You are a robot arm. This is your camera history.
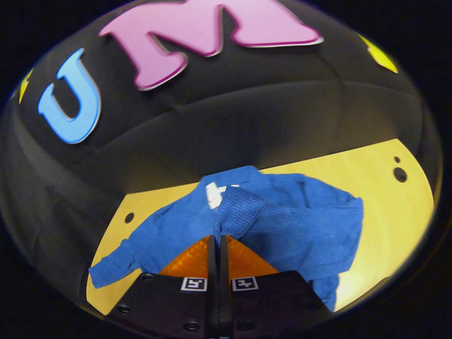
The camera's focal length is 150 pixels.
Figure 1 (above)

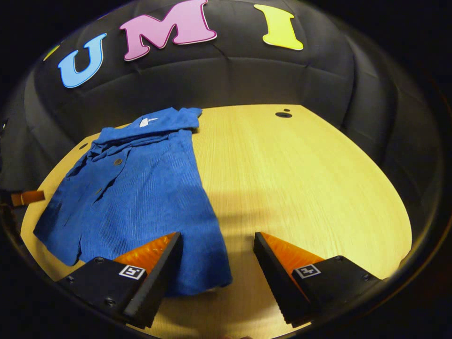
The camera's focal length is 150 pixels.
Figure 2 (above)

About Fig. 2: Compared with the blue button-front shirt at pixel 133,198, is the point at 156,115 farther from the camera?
yes
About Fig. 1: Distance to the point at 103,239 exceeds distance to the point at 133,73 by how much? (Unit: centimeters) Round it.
about 20 centimetres
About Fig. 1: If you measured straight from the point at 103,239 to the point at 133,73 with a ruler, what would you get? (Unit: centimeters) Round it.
about 64 centimetres
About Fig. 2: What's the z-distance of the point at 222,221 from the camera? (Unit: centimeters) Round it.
about 17 centimetres
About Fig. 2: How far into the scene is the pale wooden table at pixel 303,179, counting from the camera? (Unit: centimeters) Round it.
about 22 centimetres
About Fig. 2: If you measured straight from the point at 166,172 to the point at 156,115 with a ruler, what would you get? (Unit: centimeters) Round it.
about 40 centimetres
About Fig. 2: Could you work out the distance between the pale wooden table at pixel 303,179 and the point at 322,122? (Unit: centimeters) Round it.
about 35 centimetres
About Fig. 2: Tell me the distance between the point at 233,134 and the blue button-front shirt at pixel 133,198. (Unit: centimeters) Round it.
about 26 centimetres
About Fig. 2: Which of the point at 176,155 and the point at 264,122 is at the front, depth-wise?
the point at 176,155
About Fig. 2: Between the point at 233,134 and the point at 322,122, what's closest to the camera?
the point at 233,134
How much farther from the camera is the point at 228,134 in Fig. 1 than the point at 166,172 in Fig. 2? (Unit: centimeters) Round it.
7 centimetres
